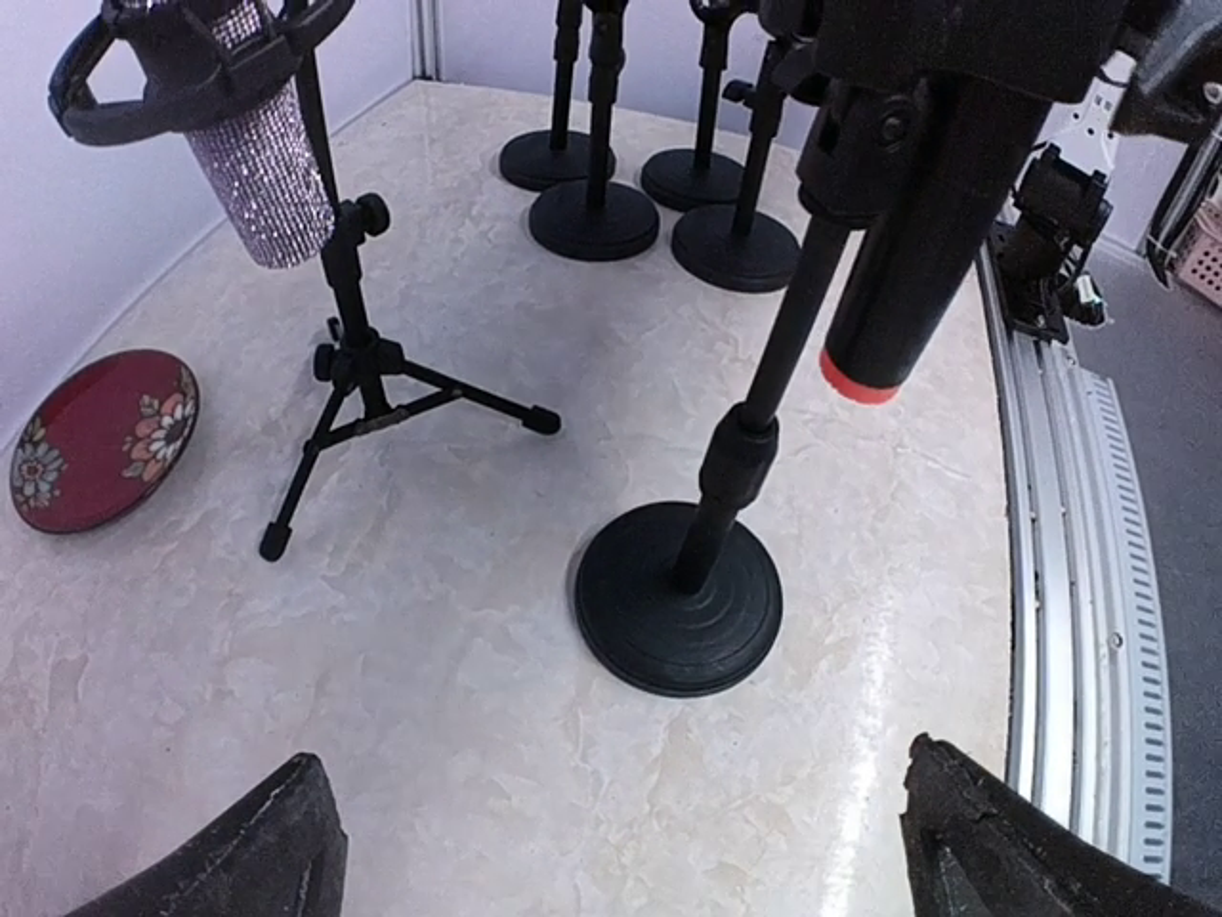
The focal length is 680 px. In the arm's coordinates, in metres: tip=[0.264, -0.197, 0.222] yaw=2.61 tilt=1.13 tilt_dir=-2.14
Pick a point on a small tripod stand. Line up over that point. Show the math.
Small tripod stand: at (363, 358)
Spot straight below the gripper: (593, 875)
Gap right in the image ≈ -0.126 m
Gap up in the image ≈ 0.242 m
Image right, in the arm's axes = (cos(yaw), sin(yaw)) = (cos(2.61), sin(2.61)) = (-0.862, 0.507)
Image up, in the arm's axes = (-sin(yaw), cos(yaw)) = (-0.507, -0.862)
Move = gap right · image right + gap up · image up = -0.126 · (-0.862, 0.507) + 0.242 · (-0.507, -0.862) = (-0.014, -0.272) m
Target = tip + move = (0.264, -0.197) + (-0.014, -0.272) = (0.250, -0.469) m
Length of the move = √((-0.014)² + (-0.272)²) = 0.272 m
Already lined up (within 0.02 m)? 0.272 ≥ 0.02, so no
